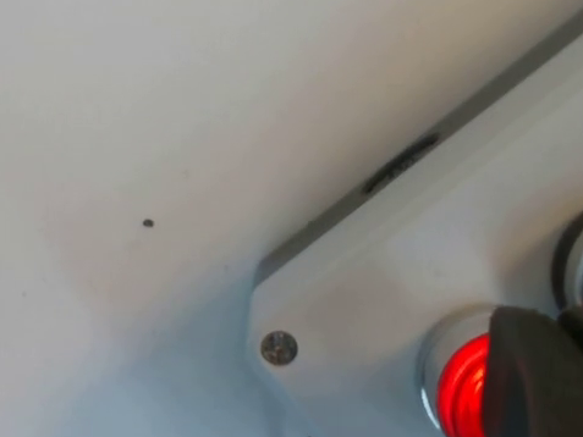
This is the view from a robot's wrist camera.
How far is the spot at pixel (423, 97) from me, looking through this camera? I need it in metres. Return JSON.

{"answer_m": 0.204}

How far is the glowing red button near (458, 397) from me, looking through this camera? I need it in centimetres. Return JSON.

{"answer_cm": 13.0}

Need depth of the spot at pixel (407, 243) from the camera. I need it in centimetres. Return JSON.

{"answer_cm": 14.3}

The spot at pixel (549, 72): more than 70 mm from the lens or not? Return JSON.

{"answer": true}

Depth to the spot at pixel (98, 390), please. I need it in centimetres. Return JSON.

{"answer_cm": 21.3}

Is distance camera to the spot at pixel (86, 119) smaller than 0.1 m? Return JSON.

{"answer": false}

